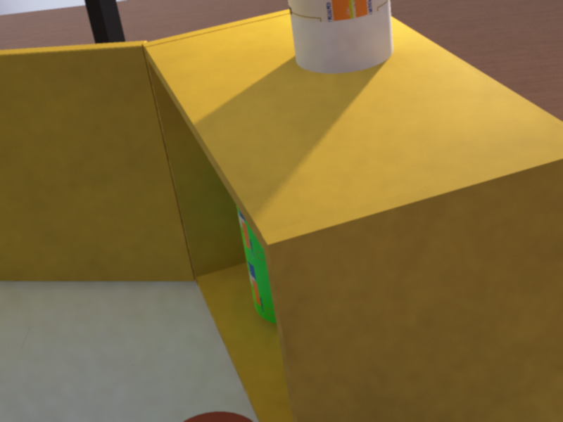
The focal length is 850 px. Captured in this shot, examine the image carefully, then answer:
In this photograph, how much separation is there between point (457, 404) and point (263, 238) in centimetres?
19.1

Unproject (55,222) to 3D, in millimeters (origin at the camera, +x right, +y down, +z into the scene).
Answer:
(-230, 12, 869)

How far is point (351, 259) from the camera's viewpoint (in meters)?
0.47

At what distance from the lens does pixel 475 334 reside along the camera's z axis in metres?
0.52

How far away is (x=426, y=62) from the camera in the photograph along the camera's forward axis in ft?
2.06

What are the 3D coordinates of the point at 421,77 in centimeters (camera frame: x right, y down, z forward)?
(9.9, -9.5, 60.7)

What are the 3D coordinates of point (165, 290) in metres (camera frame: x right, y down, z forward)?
(-0.119, 0.082, 0.874)

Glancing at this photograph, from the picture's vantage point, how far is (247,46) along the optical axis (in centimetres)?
71.0

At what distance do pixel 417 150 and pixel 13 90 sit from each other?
0.44m

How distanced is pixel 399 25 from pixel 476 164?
25.1 centimetres

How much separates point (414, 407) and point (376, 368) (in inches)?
1.84

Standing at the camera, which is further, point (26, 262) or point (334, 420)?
point (26, 262)

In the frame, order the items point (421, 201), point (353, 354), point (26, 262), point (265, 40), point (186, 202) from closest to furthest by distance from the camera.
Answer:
point (421, 201), point (353, 354), point (265, 40), point (186, 202), point (26, 262)

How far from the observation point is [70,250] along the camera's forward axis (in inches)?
34.86

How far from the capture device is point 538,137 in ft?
1.67

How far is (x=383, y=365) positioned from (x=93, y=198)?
0.43 metres

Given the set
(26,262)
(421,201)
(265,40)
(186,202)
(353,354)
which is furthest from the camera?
(26,262)

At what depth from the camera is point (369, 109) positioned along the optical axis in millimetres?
573

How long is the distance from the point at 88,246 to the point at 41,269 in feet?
0.22

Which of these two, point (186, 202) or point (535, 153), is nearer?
point (535, 153)

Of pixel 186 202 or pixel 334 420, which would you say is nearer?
pixel 334 420

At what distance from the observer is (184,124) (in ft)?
2.58

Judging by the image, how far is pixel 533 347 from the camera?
1.790 ft
